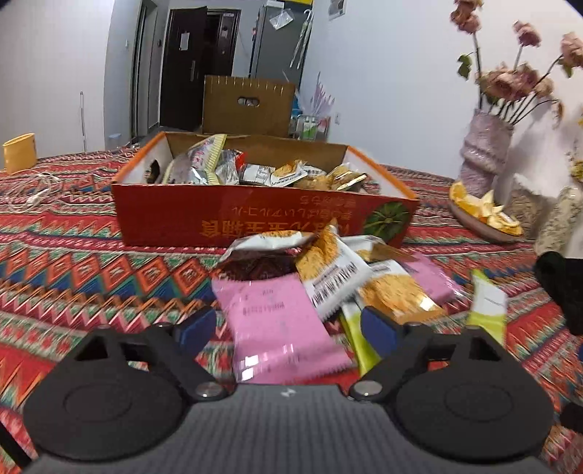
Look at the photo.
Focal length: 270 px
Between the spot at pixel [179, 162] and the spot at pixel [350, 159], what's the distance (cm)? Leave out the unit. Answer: 28.0
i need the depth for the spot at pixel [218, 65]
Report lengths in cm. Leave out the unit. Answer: 361.7
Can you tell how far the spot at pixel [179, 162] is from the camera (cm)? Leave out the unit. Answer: 32.6
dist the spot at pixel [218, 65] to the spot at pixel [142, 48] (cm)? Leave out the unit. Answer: 139.8
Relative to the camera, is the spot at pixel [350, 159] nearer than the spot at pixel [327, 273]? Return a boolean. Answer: False
